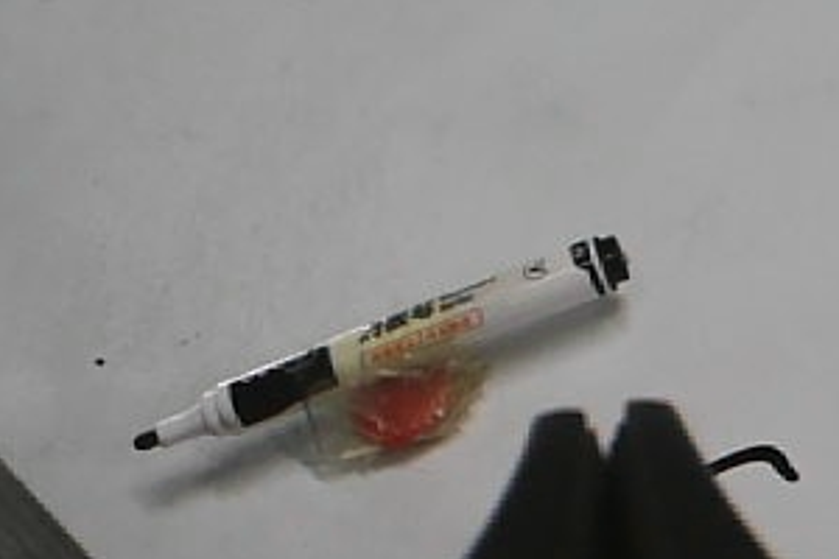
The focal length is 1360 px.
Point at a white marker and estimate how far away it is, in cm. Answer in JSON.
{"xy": [471, 320], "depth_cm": 35.9}
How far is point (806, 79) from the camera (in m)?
0.399
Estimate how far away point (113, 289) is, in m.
0.436
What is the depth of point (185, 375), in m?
0.404
